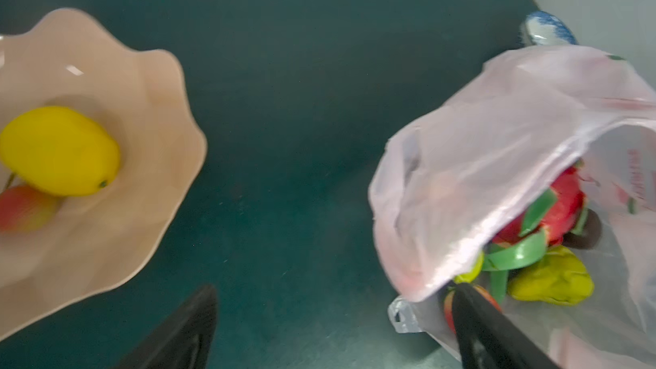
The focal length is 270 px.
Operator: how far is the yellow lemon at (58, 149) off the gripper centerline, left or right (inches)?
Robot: Maybe 8.7 in to the left.
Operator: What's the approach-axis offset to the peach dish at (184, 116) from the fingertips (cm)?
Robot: Something like 18.7 cm.
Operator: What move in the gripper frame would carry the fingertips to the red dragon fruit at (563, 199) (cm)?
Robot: It's 26.5 cm to the right, 9.7 cm down and 18.8 cm forward.
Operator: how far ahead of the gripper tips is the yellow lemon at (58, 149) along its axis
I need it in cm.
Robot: Around 13.5 cm forward.
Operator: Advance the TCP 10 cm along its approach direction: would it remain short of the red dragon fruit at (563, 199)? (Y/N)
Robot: Y
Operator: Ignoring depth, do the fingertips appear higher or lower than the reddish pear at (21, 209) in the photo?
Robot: In the photo, the fingertips appear lower than the reddish pear at (21, 209).
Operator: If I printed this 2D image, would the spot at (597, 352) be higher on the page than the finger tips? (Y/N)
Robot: N.
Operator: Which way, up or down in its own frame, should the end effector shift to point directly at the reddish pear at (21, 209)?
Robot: For pointing at the reddish pear at (21, 209), the required vertical shift in gripper coordinates is down.
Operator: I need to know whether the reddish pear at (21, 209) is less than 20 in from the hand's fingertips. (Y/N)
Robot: Y
